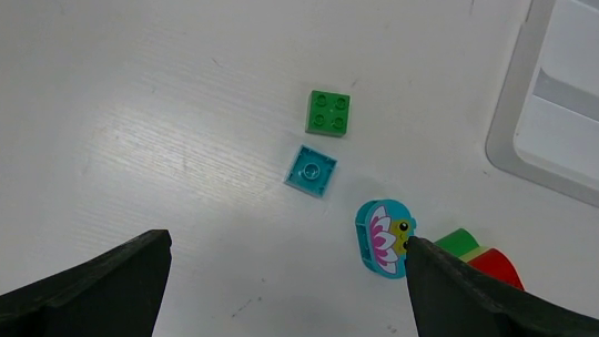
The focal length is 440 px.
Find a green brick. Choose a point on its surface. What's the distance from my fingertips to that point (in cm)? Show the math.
Where the fingertips would meet: at (284, 243), depth ≈ 14.9 cm
Green brick: at (328, 108), depth ≈ 35.0 cm
Forward = object depth − fingertip depth = 35.0 − 14.9 = 20.1 cm
Right of the fingertips ≈ 2.7 cm
Down from the fingertips ≈ -8.6 cm
Total distance = √(forward² + right² + down²) = √(20.1² + 2.7² + (-8.6)²) = 22.0 cm
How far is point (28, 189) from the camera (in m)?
0.333
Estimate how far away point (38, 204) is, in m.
0.334
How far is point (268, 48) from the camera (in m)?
0.364
